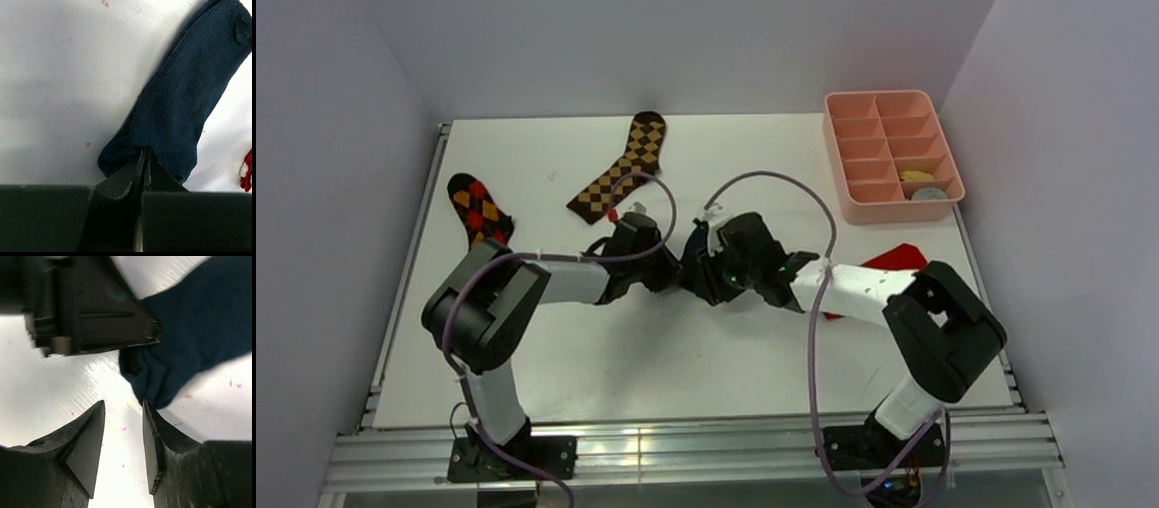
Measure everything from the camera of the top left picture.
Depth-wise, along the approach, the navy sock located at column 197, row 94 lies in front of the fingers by 4 cm.
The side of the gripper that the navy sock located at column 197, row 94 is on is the right.
